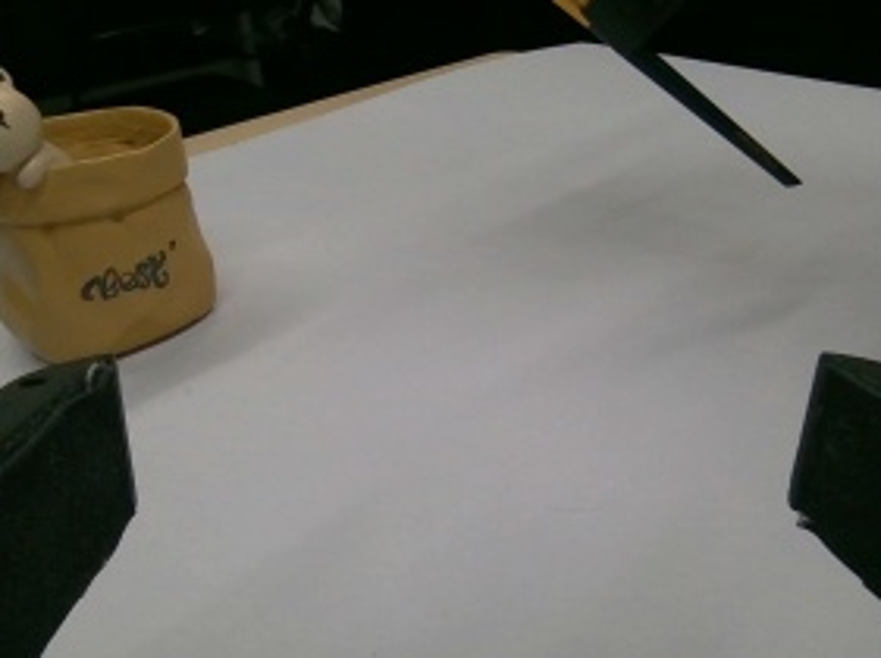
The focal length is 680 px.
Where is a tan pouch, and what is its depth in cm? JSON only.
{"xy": [101, 258], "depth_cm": 24.4}
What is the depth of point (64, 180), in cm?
22.7
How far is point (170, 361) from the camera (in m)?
0.268
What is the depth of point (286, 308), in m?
0.296
